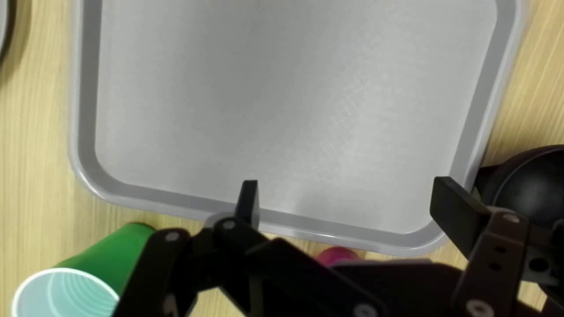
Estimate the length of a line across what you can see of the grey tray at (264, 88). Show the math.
Actual size ≈ 41.6 cm
Edges: (71, 128), (490, 128)
Size in pixels = 490 - 71 = 419 px
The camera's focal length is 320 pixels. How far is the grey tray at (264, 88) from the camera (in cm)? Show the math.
Distance from the camera = focal length · actual size / size in pixels = 320 · 41.6 / 419 = 31.8 cm
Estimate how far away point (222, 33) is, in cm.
31.5
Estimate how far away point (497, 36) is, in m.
0.306
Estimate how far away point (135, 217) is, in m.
0.362
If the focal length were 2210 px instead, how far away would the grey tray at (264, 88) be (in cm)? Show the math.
Distance from the camera = focal length · actual size / size in pixels = 2210 · 41.6 / 419 = 219.4 cm
